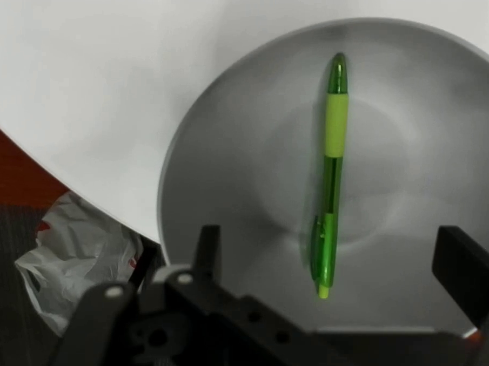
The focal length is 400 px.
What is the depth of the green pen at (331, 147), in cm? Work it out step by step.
True size ~ 13.3 cm
Opposite edges: (319, 296), (339, 53)
Size in pixels = sqrt((339 - 319)**2 + (296 - 53)**2) = 244 px
Depth = focal length * true size / size in pixels = 400 * 13.3 / 244 = 21.8 cm
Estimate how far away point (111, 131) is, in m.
0.225
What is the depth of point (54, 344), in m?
1.296
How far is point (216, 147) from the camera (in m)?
0.191
